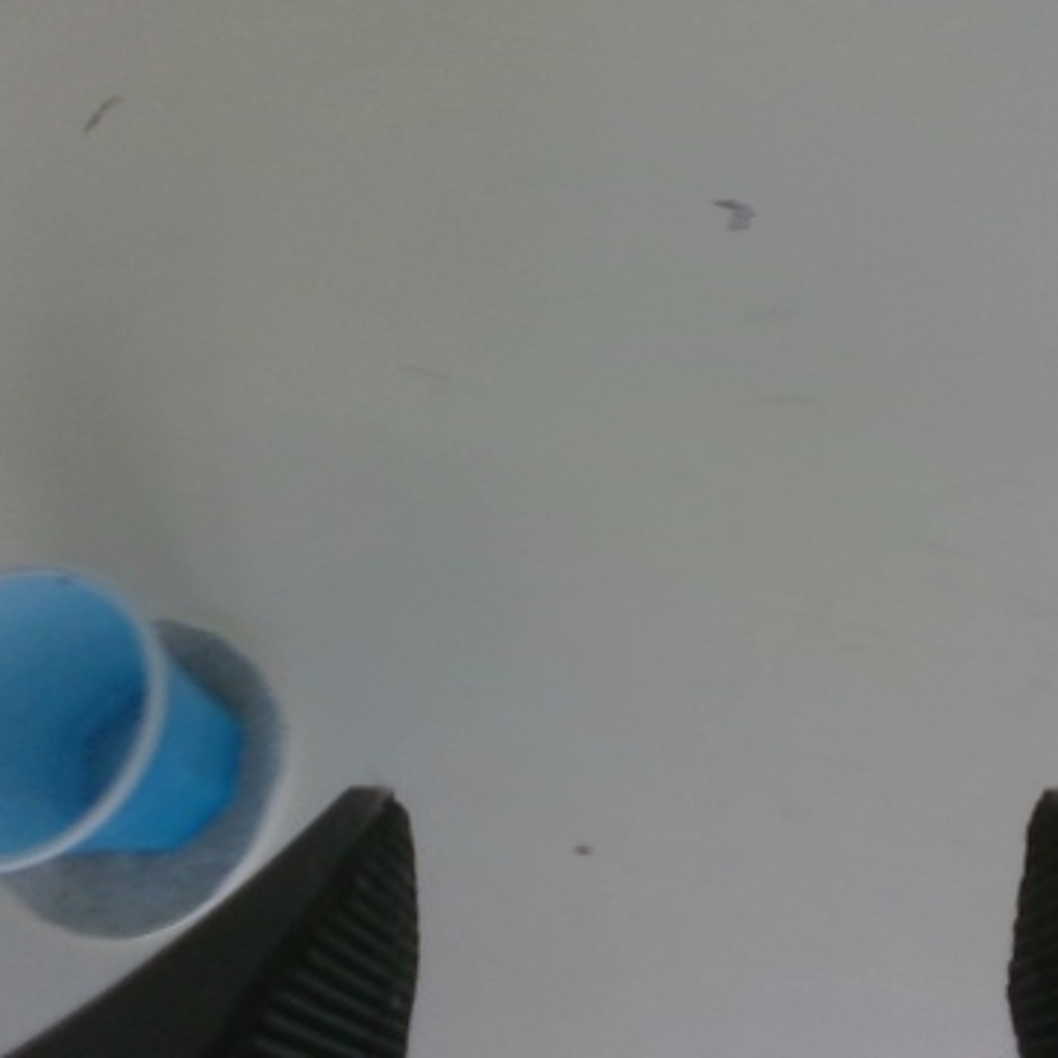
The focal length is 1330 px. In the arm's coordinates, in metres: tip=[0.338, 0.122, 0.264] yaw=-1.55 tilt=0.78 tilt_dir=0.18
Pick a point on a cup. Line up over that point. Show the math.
Cup: pixel (19, 724)
Spot straight below the gripper: (822, 1037)
Gap right in the image ≈ -0.205 m
Gap up in the image ≈ 0.075 m
Image right, in the arm's axes = (cos(yaw), sin(yaw)) = (cos(-1.55), sin(-1.55)) = (0.021, -1.000)
Image up, in the arm's axes = (-sin(yaw), cos(yaw)) = (1.000, 0.021)
Move = gap right * image right + gap up * image up = -0.205 * (0.021, -1.000) + 0.075 * (1.000, 0.021) = (0.071, 0.207) m
New position = tip + move = (0.338, 0.122) + (0.071, 0.207) = (0.409, 0.329) m
Distance to move = sqrt(0.071^2 + 0.207^2) = 0.219 m
Lined up before the move (within 0.02 m)? 0.219 >= 0.02, so no
